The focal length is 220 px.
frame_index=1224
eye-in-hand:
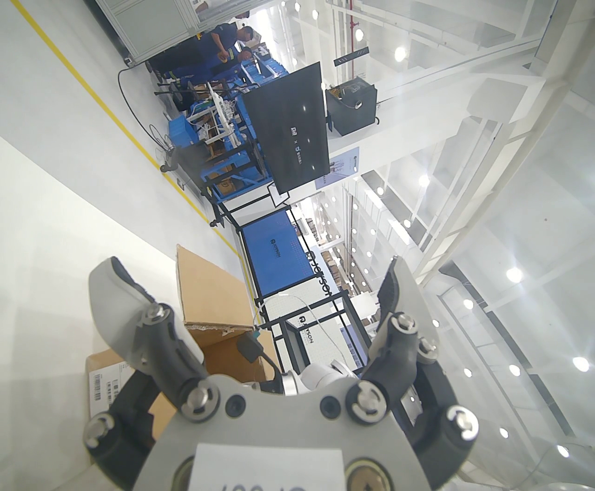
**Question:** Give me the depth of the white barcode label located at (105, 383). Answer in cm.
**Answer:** 28 centimetres

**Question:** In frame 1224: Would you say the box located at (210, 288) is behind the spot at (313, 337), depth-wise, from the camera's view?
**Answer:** nope

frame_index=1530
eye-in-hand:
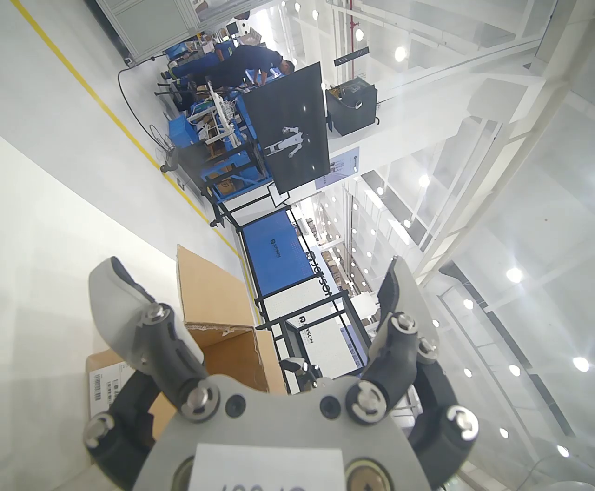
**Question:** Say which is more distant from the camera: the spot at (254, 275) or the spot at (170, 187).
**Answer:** the spot at (254, 275)

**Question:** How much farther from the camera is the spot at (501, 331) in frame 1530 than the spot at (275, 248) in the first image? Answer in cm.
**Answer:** 334 centimetres

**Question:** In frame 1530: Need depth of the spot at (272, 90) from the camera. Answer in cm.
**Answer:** 212 centimetres

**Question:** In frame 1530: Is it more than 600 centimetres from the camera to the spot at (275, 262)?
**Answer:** nope

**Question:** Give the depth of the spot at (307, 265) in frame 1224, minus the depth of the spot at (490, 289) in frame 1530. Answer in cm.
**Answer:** -378 centimetres

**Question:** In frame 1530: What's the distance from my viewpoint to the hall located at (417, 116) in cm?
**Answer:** 354 centimetres

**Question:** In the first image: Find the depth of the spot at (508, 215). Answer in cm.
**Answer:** 583 centimetres

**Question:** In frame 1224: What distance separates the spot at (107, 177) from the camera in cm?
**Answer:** 141 centimetres

